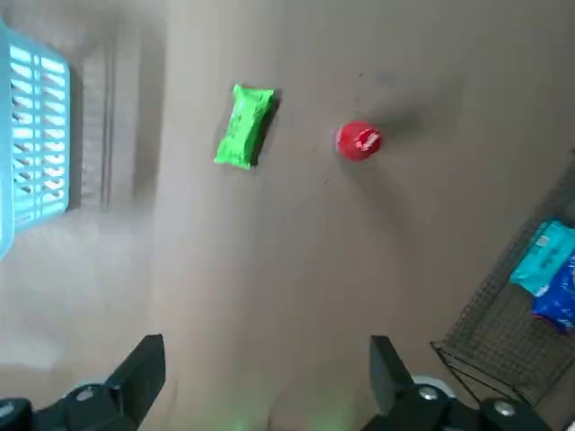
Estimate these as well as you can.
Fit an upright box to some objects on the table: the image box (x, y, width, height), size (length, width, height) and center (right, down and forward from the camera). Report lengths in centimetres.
- red soda can: [336, 121, 48, 40], [4.3, 4.0, 18.4], [8.3, -10.0, 46.2] cm
- green snack packet: [215, 84, 59, 85], [12.6, 6.0, 3.7], [-6.6, -13.5, 53.5] cm

